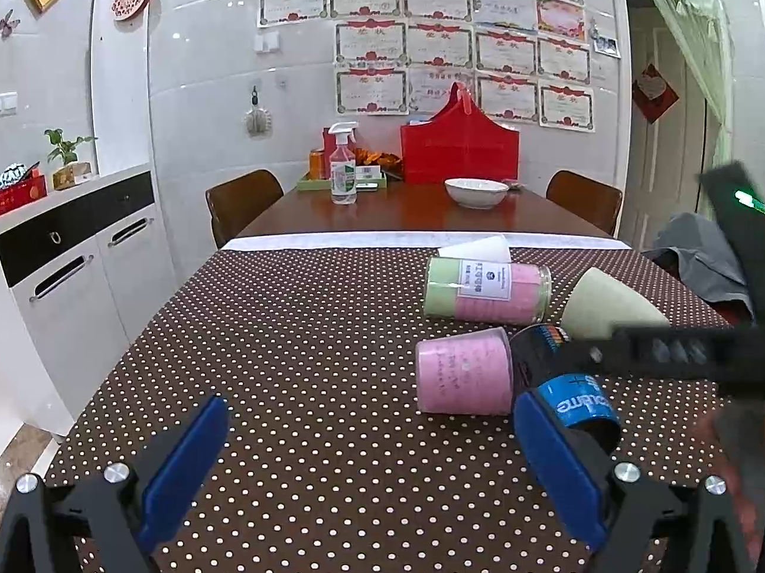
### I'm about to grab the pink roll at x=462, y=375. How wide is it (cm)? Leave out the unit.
6.7

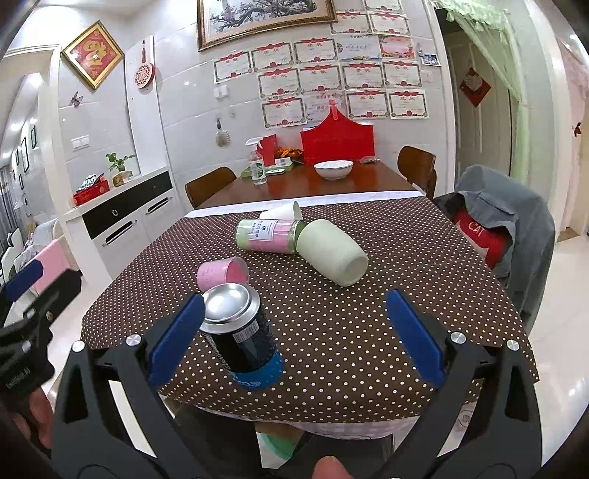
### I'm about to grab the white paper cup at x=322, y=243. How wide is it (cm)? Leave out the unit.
7.1

